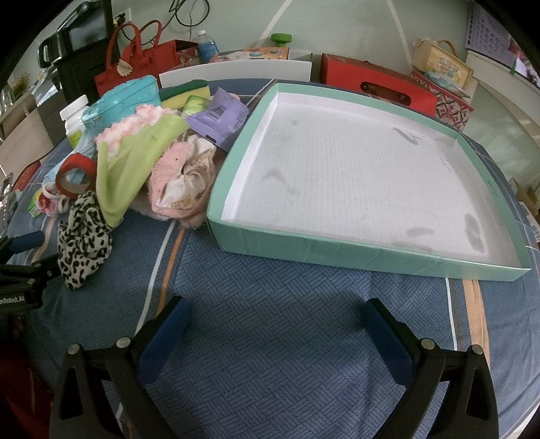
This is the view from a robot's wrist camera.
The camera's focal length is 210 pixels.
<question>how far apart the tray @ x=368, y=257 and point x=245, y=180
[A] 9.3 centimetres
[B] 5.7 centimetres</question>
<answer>[A]</answer>
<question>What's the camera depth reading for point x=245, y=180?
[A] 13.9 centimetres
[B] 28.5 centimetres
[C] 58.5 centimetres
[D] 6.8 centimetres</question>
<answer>[A]</answer>
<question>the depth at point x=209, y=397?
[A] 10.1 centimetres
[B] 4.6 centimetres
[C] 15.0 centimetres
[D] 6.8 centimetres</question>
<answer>[D]</answer>
